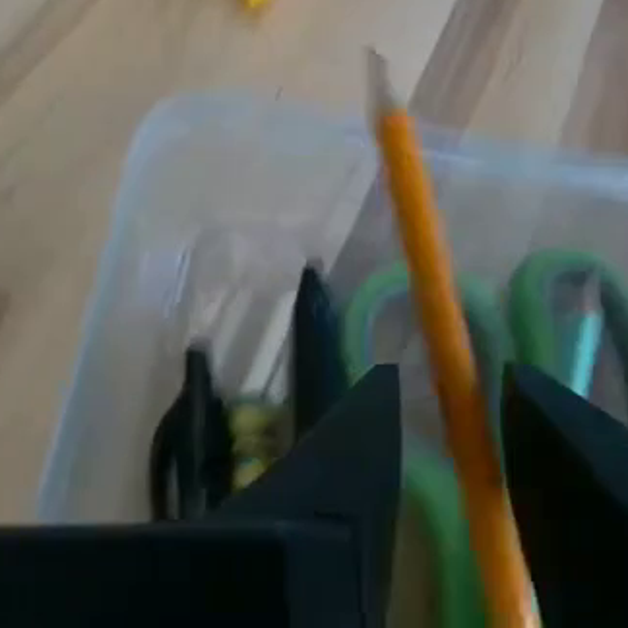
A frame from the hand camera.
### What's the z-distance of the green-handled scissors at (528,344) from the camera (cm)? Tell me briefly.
14.2 cm, roughly.

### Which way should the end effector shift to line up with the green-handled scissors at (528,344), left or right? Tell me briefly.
Right, that's it.

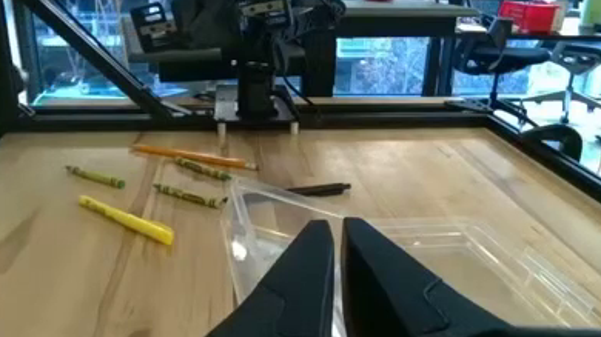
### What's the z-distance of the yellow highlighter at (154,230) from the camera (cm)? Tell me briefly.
45.9 cm, roughly.

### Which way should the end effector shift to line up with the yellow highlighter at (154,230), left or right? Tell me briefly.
Left, that's it.

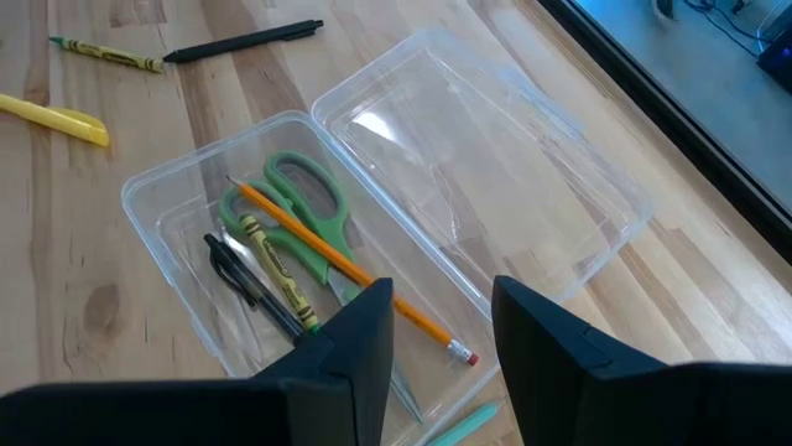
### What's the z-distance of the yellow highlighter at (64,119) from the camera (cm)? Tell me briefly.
27.5 cm, roughly.

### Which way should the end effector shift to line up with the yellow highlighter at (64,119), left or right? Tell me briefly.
Left, that's it.

